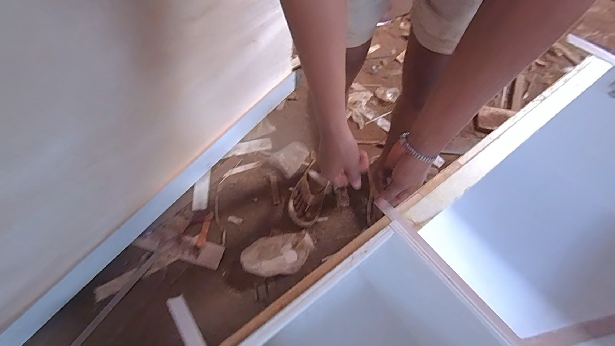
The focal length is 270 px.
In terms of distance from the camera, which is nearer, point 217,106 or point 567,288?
point 217,106

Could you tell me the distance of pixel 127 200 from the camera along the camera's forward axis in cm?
74.4

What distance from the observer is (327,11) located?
314 mm

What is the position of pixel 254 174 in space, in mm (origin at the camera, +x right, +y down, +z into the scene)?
(-201, 6, 1004)

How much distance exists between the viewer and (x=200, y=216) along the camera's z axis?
2.998ft

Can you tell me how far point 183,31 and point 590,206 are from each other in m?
1.666

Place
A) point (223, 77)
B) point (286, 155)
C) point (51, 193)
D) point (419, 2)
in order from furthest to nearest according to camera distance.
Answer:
point (286, 155) > point (223, 77) > point (51, 193) > point (419, 2)

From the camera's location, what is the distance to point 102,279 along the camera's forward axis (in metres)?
0.816

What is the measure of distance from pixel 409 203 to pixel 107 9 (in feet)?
2.151

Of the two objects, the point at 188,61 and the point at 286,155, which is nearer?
the point at 188,61

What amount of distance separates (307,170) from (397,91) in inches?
23.42

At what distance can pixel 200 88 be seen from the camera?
732mm

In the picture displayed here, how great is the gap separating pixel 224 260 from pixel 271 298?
0.194 metres

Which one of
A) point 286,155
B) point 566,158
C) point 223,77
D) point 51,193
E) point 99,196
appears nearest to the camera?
point 51,193

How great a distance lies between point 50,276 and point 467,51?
1001mm

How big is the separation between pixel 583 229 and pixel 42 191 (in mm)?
1764

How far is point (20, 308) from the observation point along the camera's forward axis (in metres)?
0.655

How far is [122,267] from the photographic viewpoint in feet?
2.746

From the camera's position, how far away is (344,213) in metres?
0.937

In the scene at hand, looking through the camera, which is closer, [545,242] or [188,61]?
[188,61]

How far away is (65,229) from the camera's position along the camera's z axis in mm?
629

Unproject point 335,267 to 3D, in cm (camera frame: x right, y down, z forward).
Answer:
(4.6, 15.7, 44.4)

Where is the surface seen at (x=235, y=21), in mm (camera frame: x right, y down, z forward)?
(-182, -385, 675)
